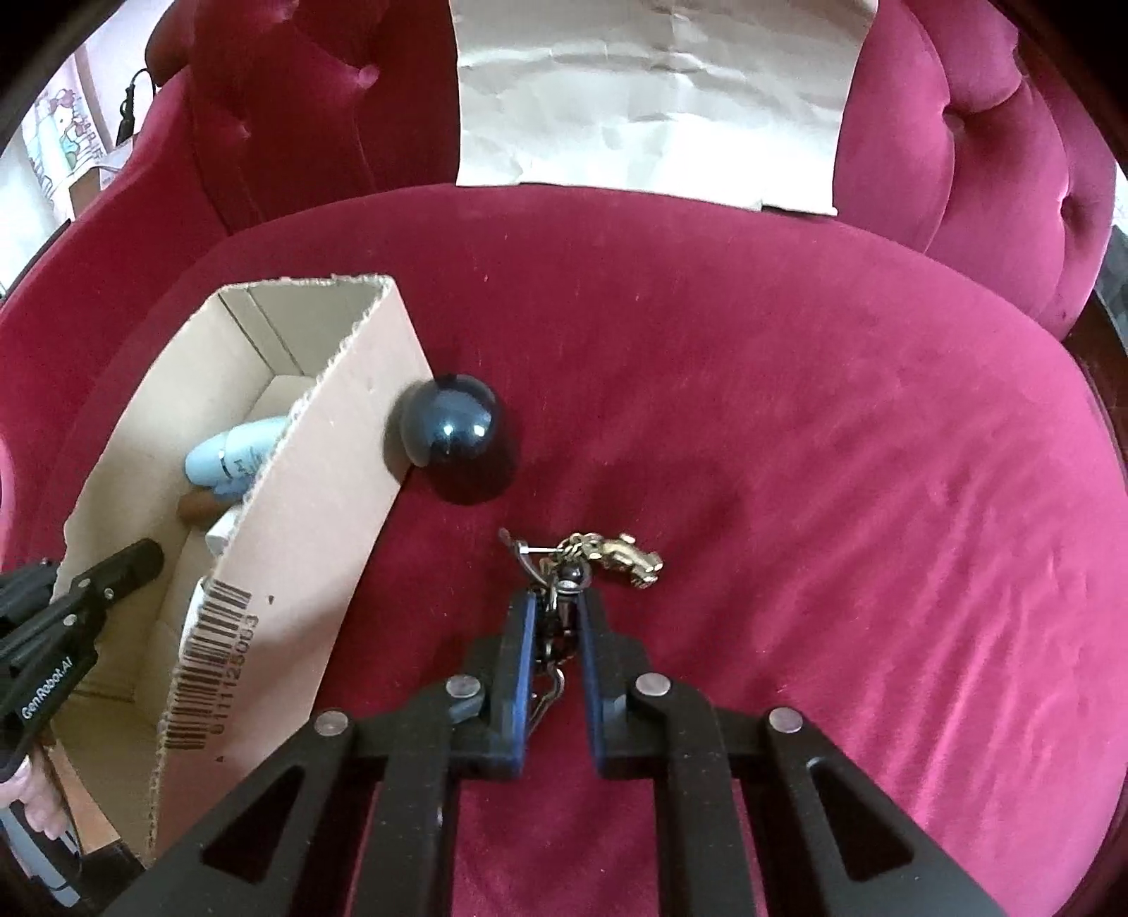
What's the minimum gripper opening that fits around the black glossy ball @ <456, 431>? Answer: 36 millimetres
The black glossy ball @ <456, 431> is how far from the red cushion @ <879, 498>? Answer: 170 millimetres
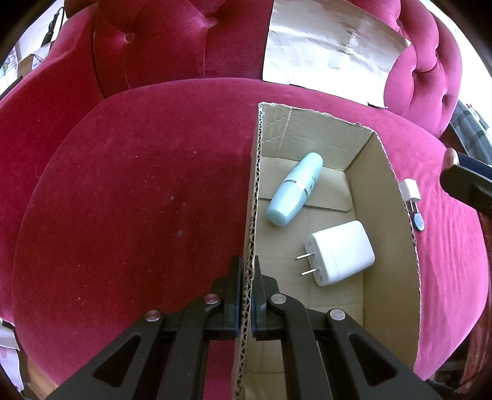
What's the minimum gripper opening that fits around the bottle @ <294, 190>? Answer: 25 millimetres
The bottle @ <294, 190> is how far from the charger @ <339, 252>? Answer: 59 millimetres
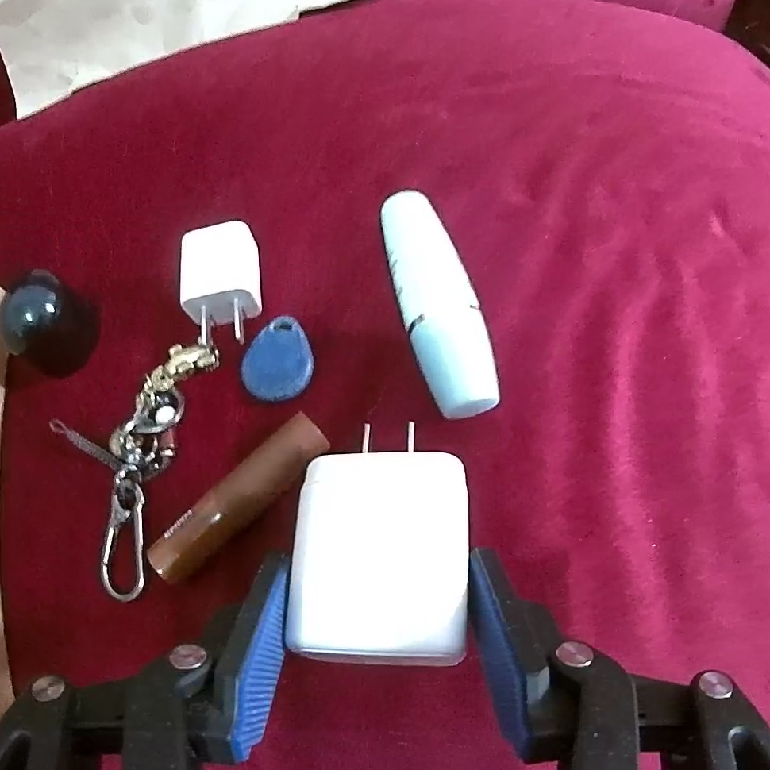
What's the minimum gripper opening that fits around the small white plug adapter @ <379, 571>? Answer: 39 millimetres
